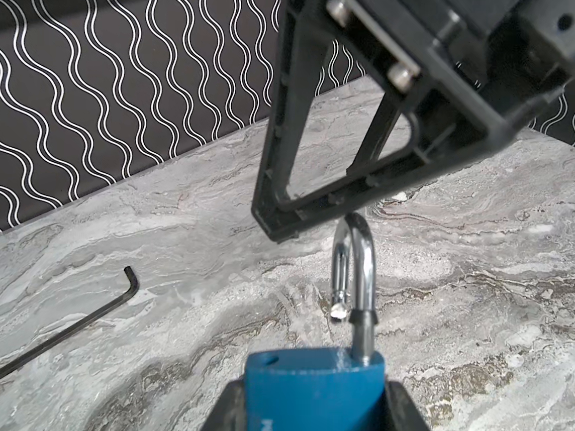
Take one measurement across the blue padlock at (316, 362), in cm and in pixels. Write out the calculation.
True size ≈ 3.5 cm
Edge pixels: (245, 366), (383, 360)
Apparent size = √((383 − 245)² + (366 − 360)²) = 138 px
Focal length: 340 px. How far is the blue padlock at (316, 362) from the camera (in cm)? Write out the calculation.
Depth = focal length × true size / apparent size = 340 × 3.5 / 138 = 8.6 cm
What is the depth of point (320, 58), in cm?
9.2
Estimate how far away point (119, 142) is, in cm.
54.8
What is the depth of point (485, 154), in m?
0.068
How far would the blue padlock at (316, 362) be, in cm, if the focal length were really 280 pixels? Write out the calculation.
Depth = focal length × true size / apparent size = 280 × 3.5 / 138 = 7.1 cm
